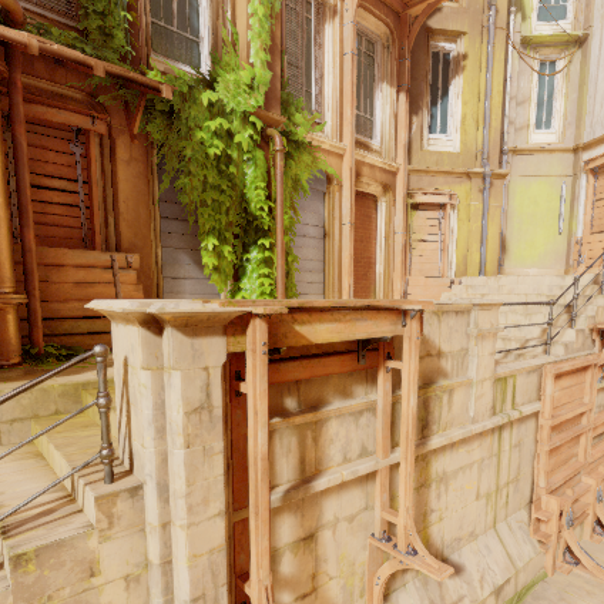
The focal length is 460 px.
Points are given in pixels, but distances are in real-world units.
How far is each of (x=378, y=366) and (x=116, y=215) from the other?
5.56m

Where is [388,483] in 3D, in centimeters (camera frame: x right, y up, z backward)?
(96, -202, -477)

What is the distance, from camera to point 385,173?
12.8 m

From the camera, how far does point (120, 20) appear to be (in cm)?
812

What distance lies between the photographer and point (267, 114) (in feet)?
31.9

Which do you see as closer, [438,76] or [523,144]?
[438,76]

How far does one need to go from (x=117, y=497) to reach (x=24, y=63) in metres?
6.78

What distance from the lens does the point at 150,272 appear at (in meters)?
8.53

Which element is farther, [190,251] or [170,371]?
[190,251]

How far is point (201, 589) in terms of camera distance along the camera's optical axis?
3.23 metres

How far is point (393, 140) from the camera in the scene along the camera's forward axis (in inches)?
514

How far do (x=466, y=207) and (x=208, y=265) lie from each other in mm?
7904

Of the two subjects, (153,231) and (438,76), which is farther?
(438,76)

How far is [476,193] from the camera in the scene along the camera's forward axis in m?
13.2

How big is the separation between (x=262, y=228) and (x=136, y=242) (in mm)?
2473

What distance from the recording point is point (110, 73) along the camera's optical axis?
6713 millimetres

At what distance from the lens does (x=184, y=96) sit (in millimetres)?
8587

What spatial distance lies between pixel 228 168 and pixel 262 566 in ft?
24.6

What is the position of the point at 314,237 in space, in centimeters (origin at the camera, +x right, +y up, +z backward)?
(37, 151, -1142)

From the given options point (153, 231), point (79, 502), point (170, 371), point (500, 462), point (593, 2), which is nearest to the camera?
point (170, 371)

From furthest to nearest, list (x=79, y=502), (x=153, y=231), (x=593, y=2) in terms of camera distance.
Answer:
(x=593, y=2)
(x=153, y=231)
(x=79, y=502)

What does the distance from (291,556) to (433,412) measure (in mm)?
2412

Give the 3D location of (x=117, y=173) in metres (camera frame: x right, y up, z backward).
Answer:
(-2.93, 2.03, -8.20)
